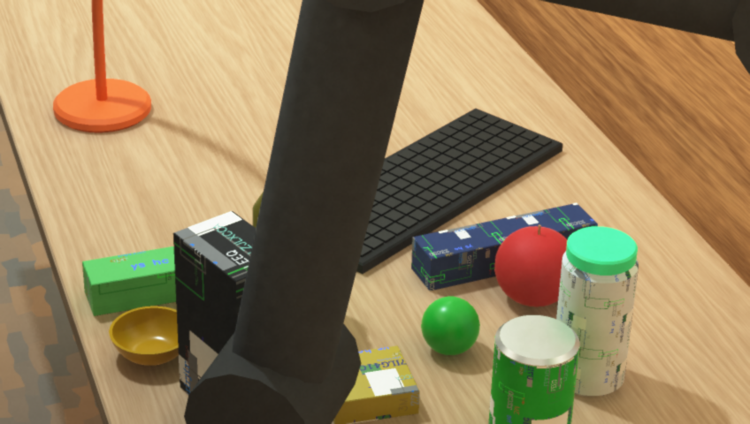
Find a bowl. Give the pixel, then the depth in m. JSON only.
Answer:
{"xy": [146, 335], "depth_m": 1.639}

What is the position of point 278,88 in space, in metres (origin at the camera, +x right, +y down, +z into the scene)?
(-0.121, -0.154, 2.107)

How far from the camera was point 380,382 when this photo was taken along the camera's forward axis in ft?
5.080

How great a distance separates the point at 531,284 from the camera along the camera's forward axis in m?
1.665

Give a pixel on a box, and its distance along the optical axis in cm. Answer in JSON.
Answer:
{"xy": [380, 389], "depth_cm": 153.9}

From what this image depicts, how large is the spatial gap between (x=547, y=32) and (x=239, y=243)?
1019 mm

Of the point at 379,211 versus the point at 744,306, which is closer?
the point at 744,306

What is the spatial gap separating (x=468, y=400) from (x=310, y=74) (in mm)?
503

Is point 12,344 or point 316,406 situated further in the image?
point 12,344

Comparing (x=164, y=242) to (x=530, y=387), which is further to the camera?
(x=164, y=242)

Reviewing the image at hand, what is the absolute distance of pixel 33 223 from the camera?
2.966 metres

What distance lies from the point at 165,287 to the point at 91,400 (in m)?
0.906

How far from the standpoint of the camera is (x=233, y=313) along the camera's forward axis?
144.8 centimetres

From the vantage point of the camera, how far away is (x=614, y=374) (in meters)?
1.568

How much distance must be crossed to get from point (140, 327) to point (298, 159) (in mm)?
490

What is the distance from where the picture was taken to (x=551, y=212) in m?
1.789

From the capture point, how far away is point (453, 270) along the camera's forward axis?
1.725 meters

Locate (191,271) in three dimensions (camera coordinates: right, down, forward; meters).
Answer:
(-0.161, 0.053, 1.485)

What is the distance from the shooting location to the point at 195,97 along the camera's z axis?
2081 millimetres
